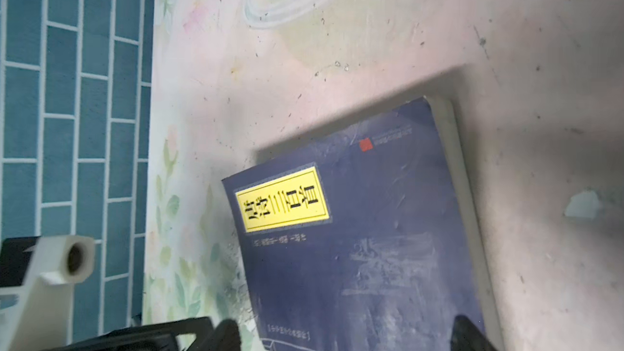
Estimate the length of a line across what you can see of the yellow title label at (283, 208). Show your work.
Real span ≈ 2.9 cm
Edge pixels: (275, 179), (288, 225)
Apparent span = √((288 − 275)² + (225 − 179)²) = 48 px
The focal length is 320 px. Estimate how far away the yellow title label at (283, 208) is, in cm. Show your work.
Depth = focal length × real span ÷ apparent span = 320 × 2.9 ÷ 48 = 19.3 cm
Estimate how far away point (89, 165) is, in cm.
51.6
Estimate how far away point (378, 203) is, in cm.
16.0
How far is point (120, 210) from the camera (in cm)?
55.0
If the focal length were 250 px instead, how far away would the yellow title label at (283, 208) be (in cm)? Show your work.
Depth = focal length × real span ÷ apparent span = 250 × 2.9 ÷ 48 = 15.1 cm
